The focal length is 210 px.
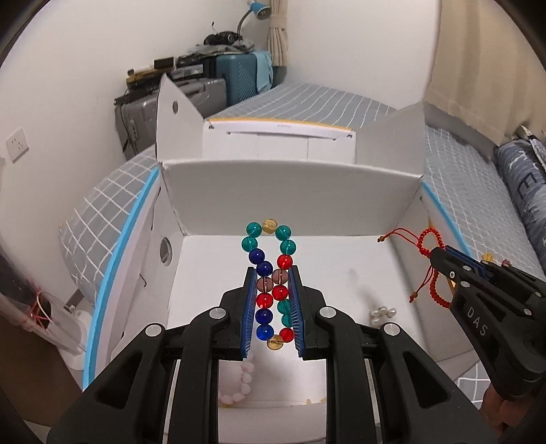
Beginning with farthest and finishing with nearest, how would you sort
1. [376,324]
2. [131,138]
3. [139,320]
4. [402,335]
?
1. [131,138]
2. [376,324]
3. [139,320]
4. [402,335]

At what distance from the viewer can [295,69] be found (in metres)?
1.04

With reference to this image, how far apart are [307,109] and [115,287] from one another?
930 mm

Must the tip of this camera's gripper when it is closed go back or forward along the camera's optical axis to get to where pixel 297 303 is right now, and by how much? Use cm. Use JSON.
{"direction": "back", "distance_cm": 4.6}

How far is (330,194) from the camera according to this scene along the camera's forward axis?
247 mm

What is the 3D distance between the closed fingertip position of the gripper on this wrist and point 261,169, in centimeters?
12.8

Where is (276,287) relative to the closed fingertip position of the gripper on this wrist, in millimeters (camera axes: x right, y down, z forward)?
(3, 1, -16)

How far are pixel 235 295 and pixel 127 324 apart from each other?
4.50 inches

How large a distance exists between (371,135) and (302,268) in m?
0.31

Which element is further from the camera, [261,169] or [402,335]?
[261,169]

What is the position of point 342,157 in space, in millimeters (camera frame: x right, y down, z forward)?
(160, -151, 440)

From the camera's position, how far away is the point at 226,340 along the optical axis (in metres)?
0.07

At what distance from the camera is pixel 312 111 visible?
0.80 metres

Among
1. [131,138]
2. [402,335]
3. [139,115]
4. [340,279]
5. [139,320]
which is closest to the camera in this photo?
[402,335]

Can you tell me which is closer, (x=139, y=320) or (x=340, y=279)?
(x=139, y=320)

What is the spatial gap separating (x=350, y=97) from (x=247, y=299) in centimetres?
120.5

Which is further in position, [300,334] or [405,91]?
[405,91]

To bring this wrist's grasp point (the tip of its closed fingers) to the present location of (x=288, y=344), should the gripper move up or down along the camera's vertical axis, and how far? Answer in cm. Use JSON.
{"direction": "down", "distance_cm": 9.3}

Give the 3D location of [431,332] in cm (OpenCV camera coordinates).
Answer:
(20.8, 14.1, 18.6)

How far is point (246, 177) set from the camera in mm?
224

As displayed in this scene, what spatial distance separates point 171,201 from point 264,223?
157 mm

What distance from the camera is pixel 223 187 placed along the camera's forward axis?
0.23 metres

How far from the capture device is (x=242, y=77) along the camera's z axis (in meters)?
0.82

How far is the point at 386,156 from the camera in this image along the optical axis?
1.054ft

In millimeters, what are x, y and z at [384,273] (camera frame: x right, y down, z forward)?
(162, 70, 263)

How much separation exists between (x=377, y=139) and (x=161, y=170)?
371 mm

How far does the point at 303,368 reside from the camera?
180mm
